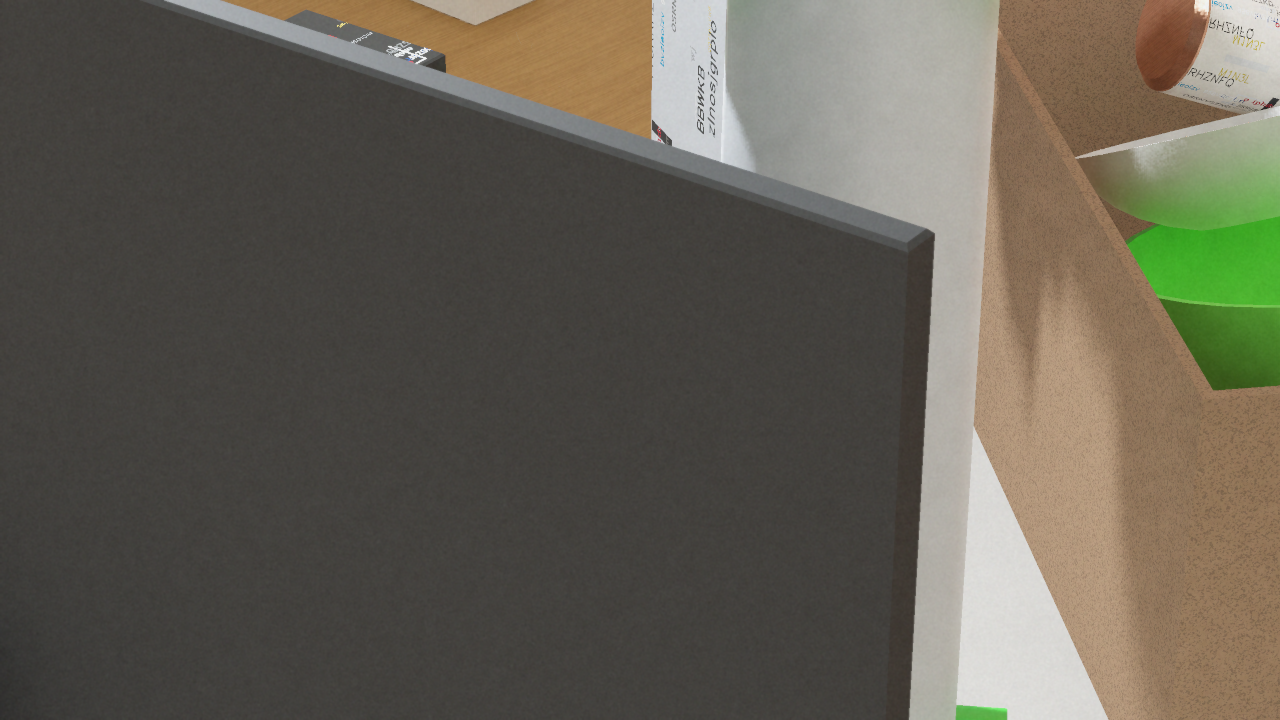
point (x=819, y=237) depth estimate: 20 inches
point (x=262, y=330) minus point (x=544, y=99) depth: -104 inches
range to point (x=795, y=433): 21 inches
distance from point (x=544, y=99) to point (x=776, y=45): 100 inches
